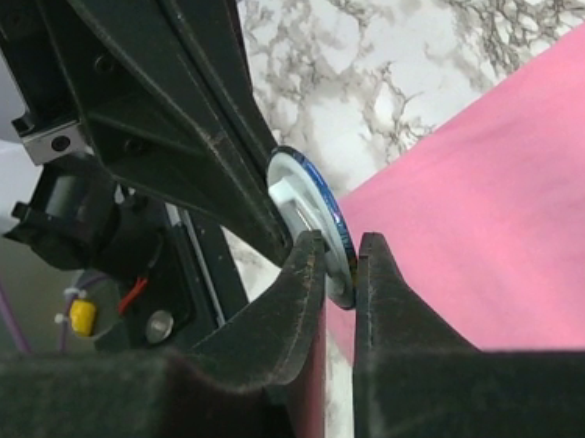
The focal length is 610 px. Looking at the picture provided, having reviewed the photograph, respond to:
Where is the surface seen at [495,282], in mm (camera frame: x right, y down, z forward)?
(143, 45, 422)

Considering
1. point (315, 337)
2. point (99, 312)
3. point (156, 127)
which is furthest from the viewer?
point (99, 312)

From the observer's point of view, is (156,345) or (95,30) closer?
(95,30)

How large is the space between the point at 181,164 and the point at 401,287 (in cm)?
10.9

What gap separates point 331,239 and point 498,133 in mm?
368

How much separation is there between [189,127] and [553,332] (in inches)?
12.27

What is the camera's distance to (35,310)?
2.283 feet

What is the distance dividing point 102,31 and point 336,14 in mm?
514

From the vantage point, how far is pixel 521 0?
1.667 feet

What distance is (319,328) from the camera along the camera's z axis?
8.9cm

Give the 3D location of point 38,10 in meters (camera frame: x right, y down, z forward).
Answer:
(-0.070, -0.059, 0.176)

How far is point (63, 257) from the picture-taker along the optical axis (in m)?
0.55

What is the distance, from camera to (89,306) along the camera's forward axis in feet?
2.11

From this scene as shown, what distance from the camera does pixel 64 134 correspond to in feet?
0.69

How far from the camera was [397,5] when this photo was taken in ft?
1.95

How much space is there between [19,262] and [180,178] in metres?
0.62

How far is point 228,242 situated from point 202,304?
0.199 ft

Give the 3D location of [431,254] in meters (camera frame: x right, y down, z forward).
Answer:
(0.105, 0.027, 0.459)

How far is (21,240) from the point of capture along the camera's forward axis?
0.53m

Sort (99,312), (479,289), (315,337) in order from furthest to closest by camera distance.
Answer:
(99,312) > (479,289) > (315,337)

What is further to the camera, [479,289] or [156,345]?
[156,345]

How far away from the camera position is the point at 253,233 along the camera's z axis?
17.3 centimetres
